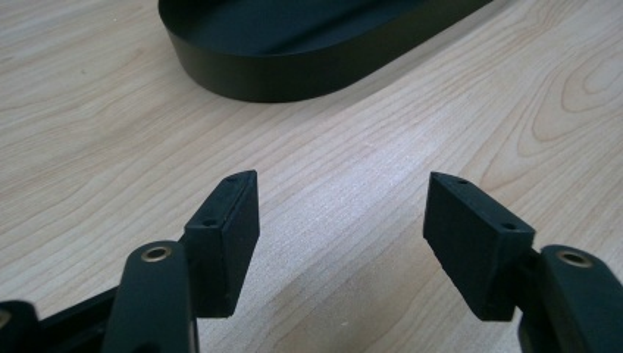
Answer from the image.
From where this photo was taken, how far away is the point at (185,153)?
~16.4 cm.
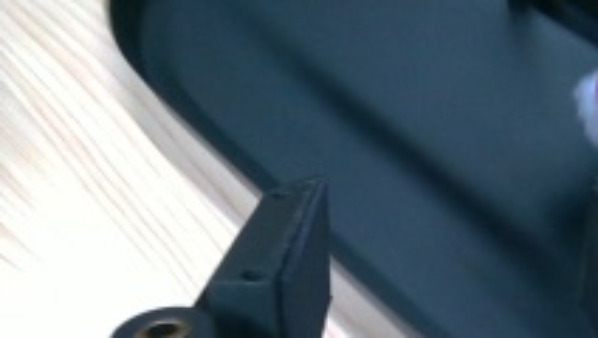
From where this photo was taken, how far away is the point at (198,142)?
~26.4 cm.
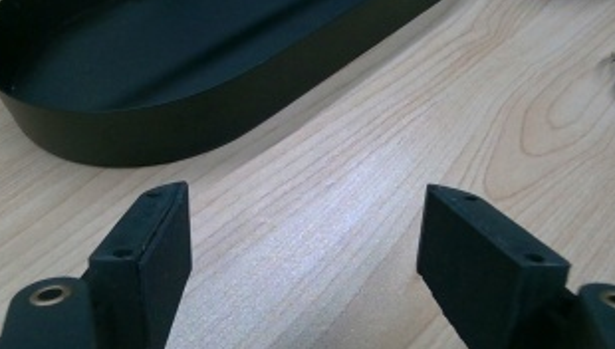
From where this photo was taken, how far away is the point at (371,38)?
~22.4 cm.
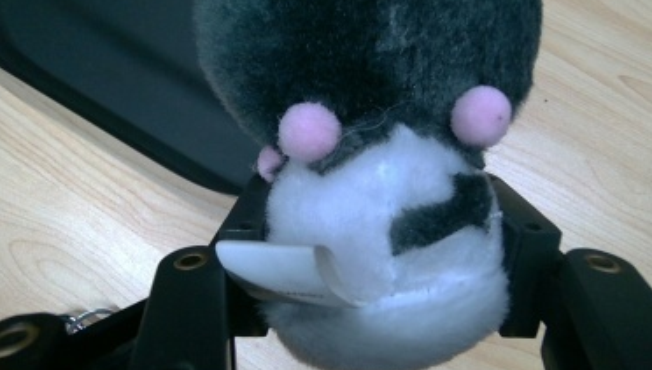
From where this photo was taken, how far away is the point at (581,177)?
~22.9 cm.
